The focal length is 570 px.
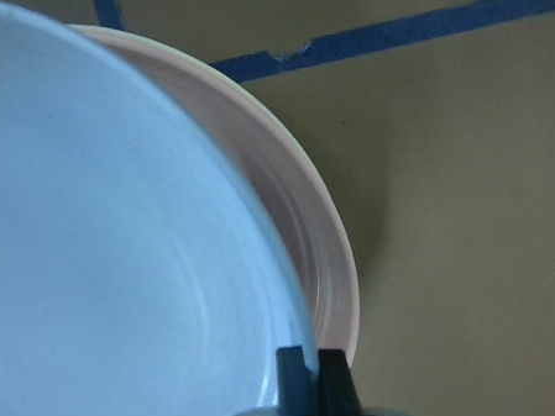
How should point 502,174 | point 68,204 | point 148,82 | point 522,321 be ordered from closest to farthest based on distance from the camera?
point 148,82
point 68,204
point 502,174
point 522,321

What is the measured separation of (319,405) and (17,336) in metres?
0.133

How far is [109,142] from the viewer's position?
0.200m

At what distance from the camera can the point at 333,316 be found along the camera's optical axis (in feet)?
0.761

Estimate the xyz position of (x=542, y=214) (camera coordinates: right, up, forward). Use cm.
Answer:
(10.6, -0.2, 23.2)

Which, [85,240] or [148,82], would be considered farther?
[85,240]

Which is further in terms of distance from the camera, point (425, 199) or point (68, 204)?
point (425, 199)

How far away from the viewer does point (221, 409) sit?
0.201 m

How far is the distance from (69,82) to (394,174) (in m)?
0.126

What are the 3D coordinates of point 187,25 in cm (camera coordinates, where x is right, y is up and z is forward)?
(-3.4, 6.8, 21.0)

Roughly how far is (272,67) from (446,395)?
0.561ft

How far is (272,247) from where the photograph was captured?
184 mm

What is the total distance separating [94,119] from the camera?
0.196 m

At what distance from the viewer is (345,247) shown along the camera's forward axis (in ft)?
0.727

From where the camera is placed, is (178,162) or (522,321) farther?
(522,321)

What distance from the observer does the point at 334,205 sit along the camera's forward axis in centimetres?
23.5

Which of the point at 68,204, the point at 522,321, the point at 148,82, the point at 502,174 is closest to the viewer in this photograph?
the point at 148,82

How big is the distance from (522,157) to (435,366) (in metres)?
0.103

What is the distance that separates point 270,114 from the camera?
20.4 centimetres

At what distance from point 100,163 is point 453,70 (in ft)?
0.436

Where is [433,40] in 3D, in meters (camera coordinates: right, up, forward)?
(0.057, 0.061, 0.207)

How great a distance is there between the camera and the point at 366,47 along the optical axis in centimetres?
21.0

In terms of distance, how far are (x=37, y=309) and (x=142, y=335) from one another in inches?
1.63
